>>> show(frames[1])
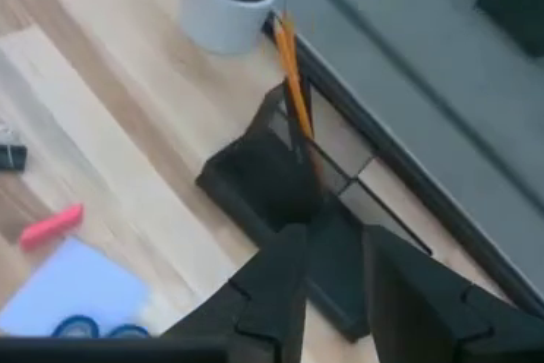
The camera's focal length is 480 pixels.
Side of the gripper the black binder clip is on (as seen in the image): left
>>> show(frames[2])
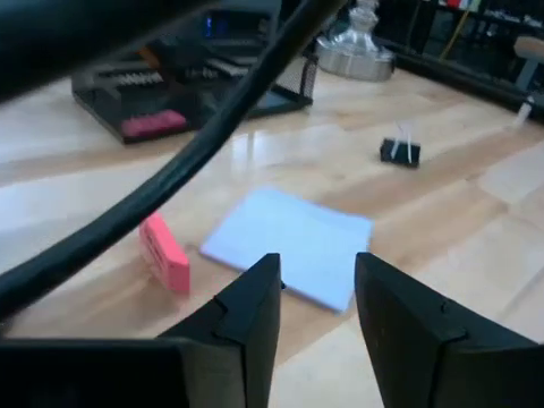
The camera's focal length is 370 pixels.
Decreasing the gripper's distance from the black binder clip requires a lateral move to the right.
